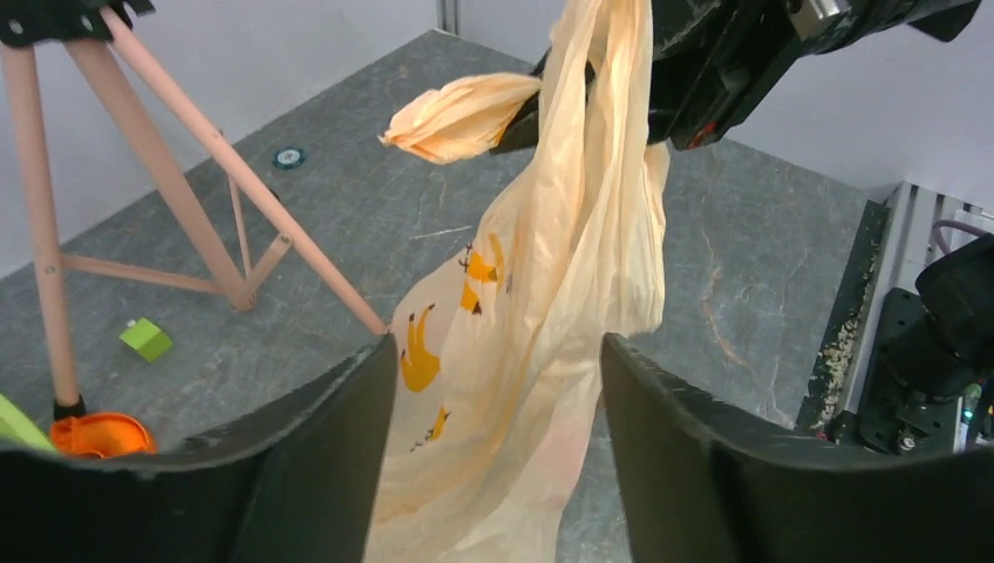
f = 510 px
Prompt: Measure the gap from the fingertips to the green cube at pixel (143, 337).
Response: Approximately 16.7 inches.

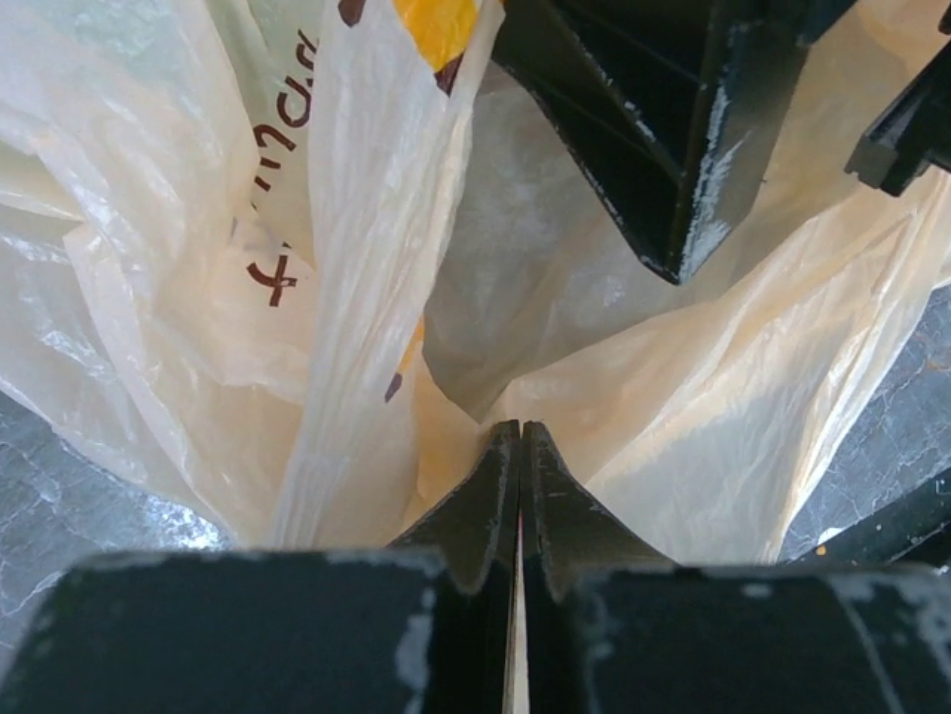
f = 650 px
Prompt: Measure the gap from the fingertips to the bag at pixel (180, 167).
Response: Approximately 3.8 inches.

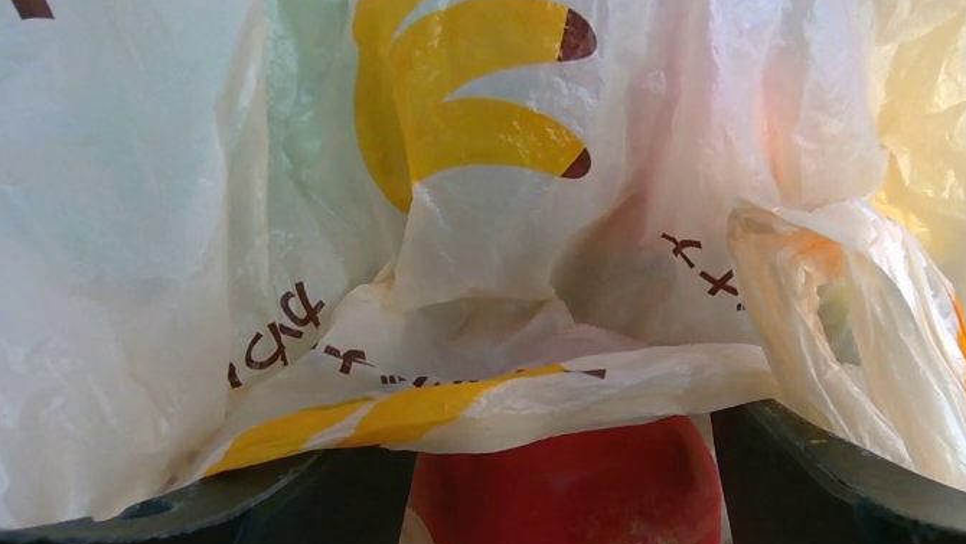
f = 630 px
Prompt: Measure the gap from the fingertips to the bag at pixel (336, 181).
Response: Approximately 2.8 inches.

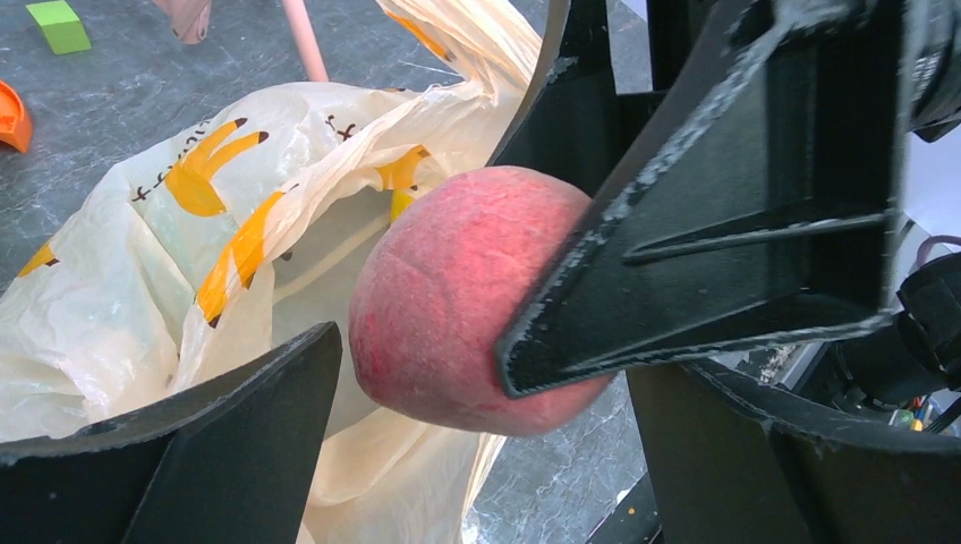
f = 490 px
Prompt: Measure the gap from the fingertips to the bag at pixel (192, 248).
Response: Approximately 6.5 inches.

